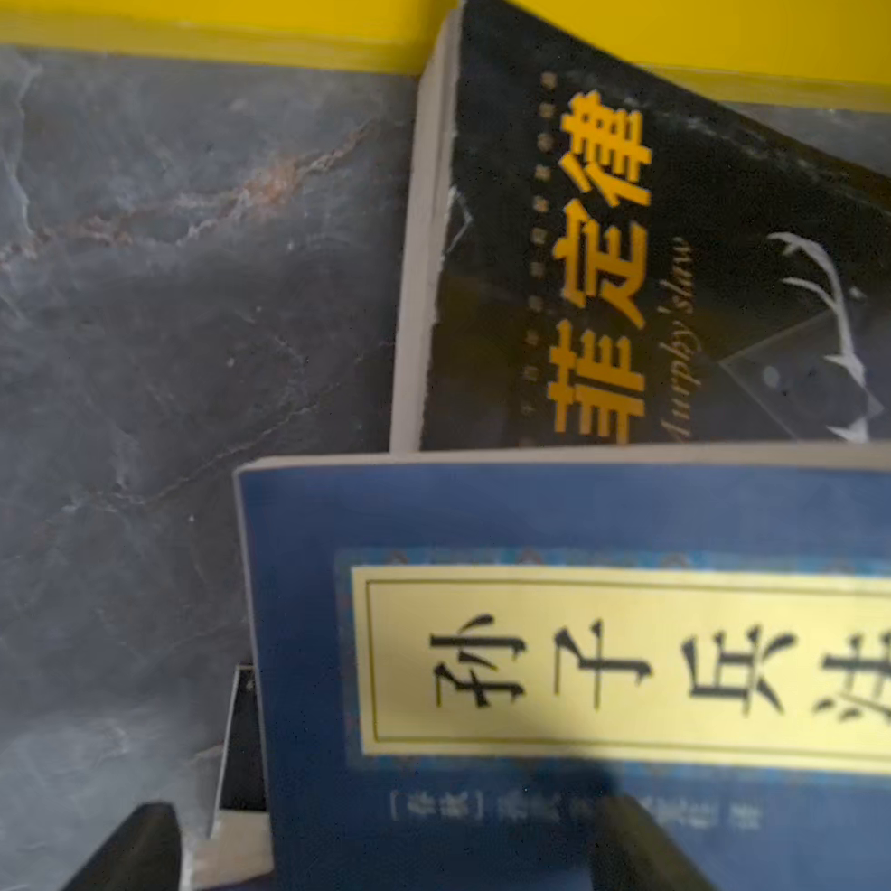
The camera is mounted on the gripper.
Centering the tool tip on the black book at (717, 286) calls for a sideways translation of 4 in to the right.
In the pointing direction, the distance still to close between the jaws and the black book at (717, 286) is 4 in.
